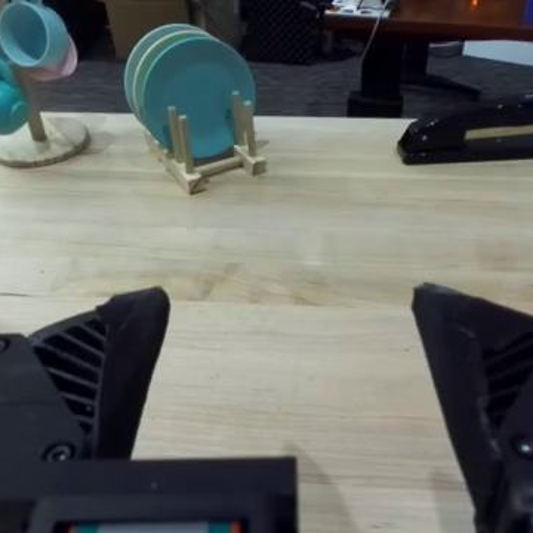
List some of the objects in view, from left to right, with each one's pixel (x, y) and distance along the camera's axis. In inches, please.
1. blue plate: [153, 36]; 20.3 in
2. blue plate: [163, 43]; 19.4 in
3. blue plate: [199, 77]; 20.0 in

